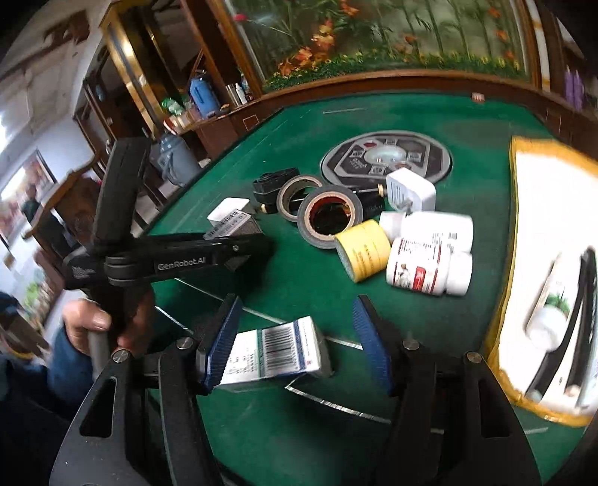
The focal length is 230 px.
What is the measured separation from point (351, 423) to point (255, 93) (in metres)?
1.689

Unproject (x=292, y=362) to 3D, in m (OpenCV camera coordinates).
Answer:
(-0.002, 0.064, 0.115)

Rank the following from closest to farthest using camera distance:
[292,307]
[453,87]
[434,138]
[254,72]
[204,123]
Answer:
[292,307] < [434,138] < [453,87] < [254,72] < [204,123]

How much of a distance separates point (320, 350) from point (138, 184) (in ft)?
0.509

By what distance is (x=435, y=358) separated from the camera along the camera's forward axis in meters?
0.068

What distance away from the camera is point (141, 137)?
120 millimetres

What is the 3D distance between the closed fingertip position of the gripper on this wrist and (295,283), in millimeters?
73

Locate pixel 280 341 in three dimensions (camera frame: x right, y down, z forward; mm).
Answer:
(-9, 56, 125)

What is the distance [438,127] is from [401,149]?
12.4 centimetres

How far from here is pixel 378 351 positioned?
77 millimetres

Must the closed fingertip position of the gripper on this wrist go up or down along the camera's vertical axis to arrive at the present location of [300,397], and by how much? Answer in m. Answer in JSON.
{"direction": "down", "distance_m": 0.069}

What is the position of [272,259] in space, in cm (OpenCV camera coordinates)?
(-2.4, 1.5, 23.3)

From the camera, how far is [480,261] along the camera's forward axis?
0.148 m

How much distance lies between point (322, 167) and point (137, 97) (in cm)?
239.6

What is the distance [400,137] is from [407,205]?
209mm

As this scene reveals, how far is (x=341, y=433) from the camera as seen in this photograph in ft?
0.352

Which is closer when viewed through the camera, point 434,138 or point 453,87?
point 434,138

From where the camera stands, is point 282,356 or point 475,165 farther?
point 475,165

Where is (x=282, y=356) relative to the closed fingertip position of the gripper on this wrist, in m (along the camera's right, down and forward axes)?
(-0.009, 0.026, -0.011)

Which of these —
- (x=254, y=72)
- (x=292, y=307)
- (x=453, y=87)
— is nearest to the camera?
(x=292, y=307)

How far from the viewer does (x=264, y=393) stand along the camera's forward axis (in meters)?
0.142

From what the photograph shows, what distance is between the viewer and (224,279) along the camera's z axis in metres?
0.235

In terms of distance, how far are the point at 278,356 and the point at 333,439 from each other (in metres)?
0.070

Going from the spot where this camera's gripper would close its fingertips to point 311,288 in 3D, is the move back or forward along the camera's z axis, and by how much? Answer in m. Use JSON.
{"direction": "forward", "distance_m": 0.064}

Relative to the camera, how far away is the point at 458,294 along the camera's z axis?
0.128 m

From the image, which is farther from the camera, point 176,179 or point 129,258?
point 176,179

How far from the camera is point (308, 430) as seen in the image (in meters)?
0.115
